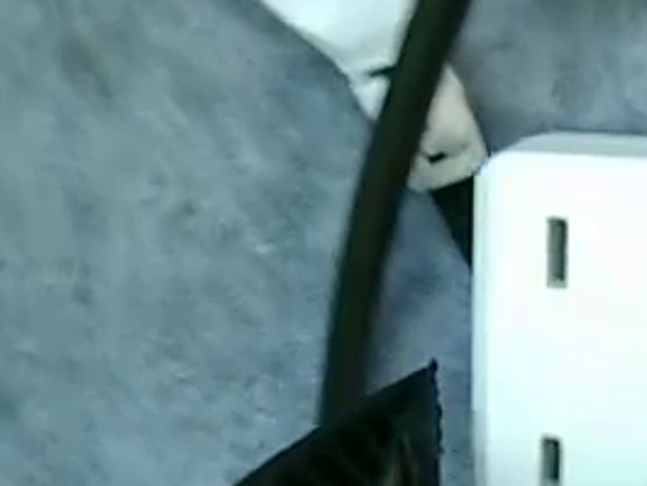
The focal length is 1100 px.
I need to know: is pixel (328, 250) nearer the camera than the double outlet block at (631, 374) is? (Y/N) N
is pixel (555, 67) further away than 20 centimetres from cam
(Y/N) N
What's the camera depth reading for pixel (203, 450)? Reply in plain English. 14.4 centimetres or so.
